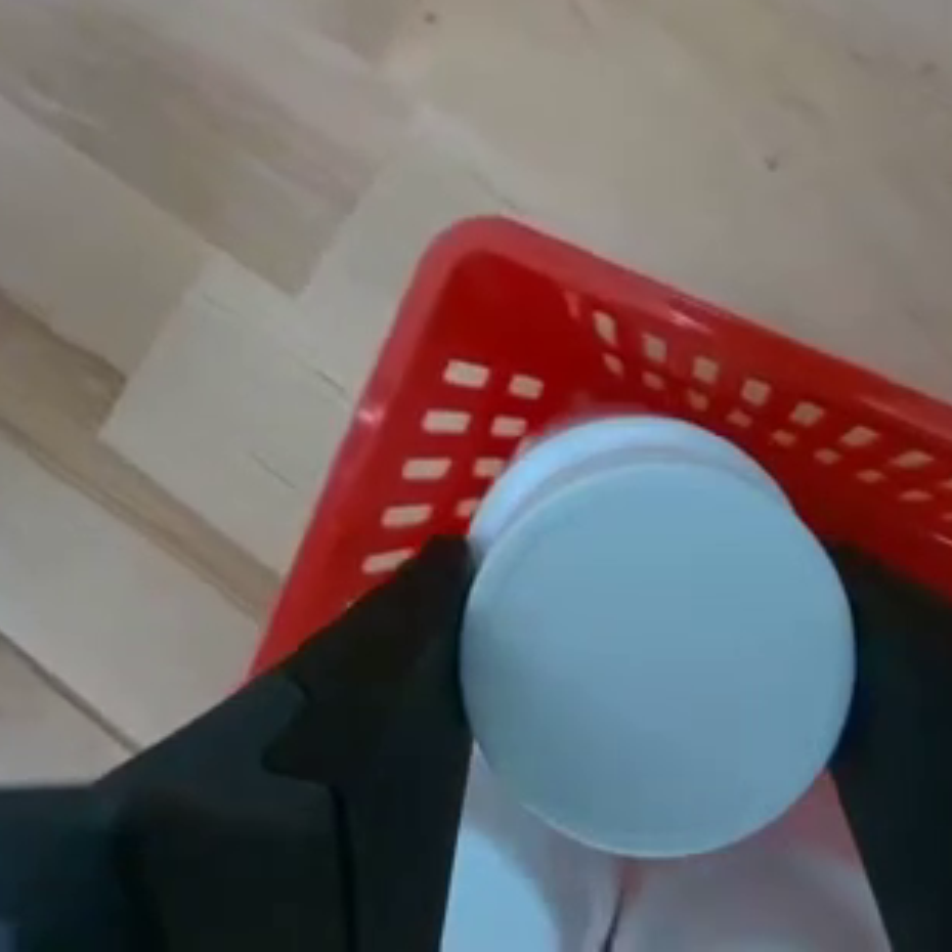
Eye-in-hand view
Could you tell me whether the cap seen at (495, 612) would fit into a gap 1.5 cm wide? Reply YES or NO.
NO

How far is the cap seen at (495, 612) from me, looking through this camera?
8.7 cm

